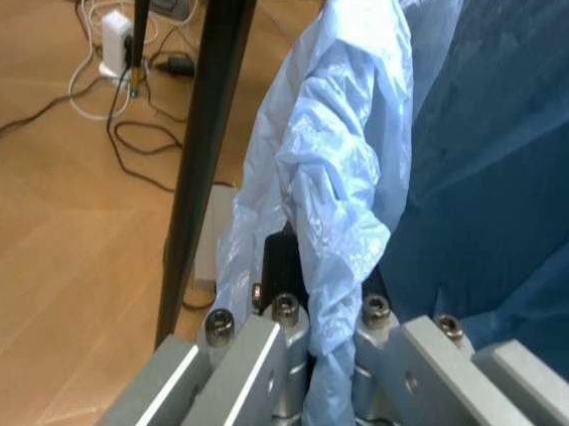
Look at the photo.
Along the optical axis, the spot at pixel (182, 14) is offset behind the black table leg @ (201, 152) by 1.014 m.
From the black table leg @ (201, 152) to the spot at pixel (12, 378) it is 0.599 m.
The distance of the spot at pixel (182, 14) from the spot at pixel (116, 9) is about 0.256 m.
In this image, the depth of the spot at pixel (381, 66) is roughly 0.109 m.
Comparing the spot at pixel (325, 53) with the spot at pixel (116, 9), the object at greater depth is the spot at pixel (116, 9).
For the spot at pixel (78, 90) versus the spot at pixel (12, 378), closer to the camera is the spot at pixel (12, 378).
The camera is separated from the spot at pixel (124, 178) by 0.957 m.
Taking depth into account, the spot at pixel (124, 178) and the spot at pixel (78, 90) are 0.314 m apart.
